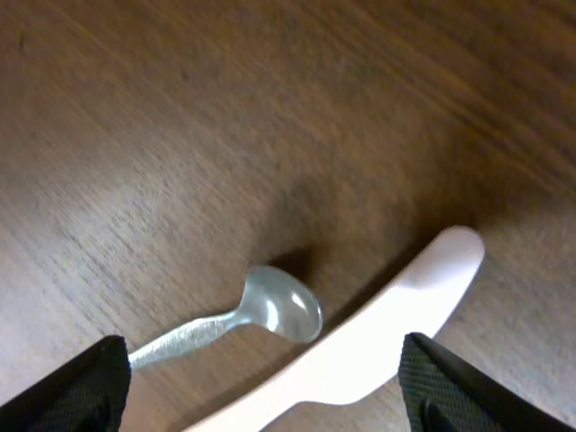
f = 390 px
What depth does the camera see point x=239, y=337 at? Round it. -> 15 cm
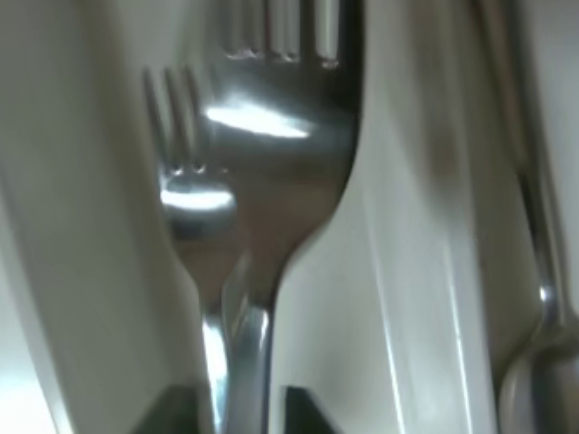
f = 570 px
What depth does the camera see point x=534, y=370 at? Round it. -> 17 cm
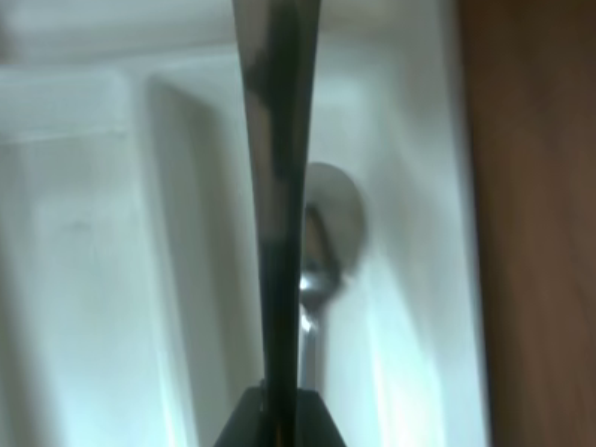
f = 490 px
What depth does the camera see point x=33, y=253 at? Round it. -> 22 cm
